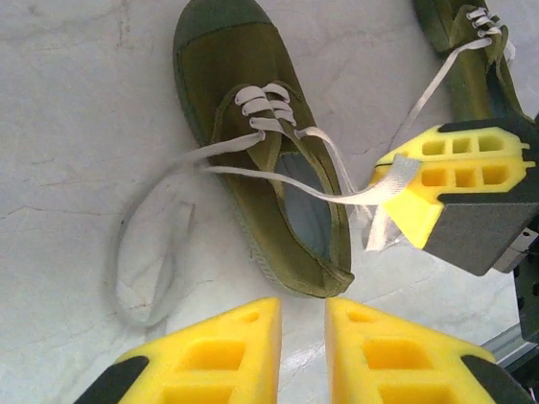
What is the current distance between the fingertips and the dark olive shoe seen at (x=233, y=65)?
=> about 23.9 centimetres
